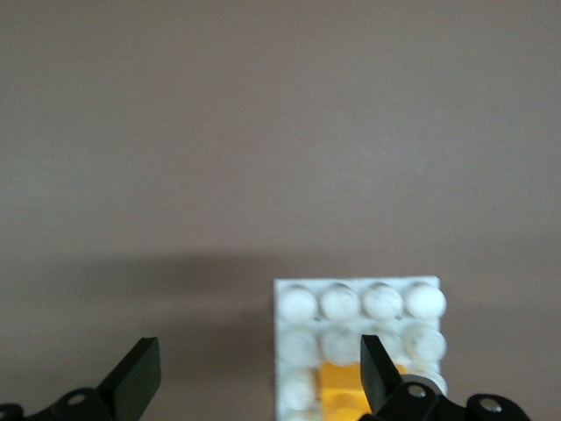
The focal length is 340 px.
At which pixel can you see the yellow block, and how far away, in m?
(340,386), 0.230 m

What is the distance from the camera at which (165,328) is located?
10.47 inches

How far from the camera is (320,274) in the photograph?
268 mm

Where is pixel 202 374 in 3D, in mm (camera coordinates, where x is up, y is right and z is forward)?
(-127, -63, 267)

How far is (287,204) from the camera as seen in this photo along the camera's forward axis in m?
0.27

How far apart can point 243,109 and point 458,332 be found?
0.809 feet

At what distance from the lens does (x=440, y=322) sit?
0.27 m

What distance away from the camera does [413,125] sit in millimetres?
269

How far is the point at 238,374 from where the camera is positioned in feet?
0.88

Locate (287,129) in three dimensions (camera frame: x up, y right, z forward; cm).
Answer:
(6.7, 0.3, 26.7)

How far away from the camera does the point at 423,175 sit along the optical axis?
269 mm

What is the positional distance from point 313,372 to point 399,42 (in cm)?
26.5

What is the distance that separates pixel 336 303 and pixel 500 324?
0.14 m

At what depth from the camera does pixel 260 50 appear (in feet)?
0.87

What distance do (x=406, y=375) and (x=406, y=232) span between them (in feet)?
0.35
